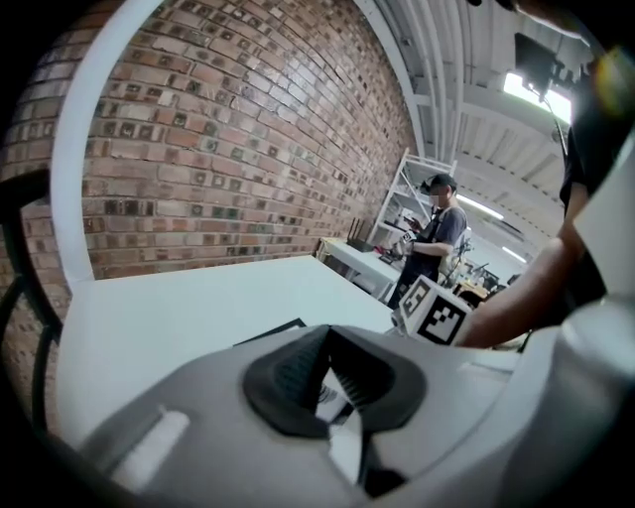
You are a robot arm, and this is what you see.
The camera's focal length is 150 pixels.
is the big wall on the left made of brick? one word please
yes
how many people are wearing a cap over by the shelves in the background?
there's one person wearing a cap back there.
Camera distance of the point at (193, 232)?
It's roughly 49.1cm from the lens.
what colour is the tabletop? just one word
white
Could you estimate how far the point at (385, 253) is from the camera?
The camera is 130.4cm from the point at (385, 253).
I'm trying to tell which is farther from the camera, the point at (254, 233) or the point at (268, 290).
My answer is the point at (254, 233).
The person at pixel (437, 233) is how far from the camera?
Estimated at 84.3cm.
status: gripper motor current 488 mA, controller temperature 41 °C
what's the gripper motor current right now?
it's 488 mA
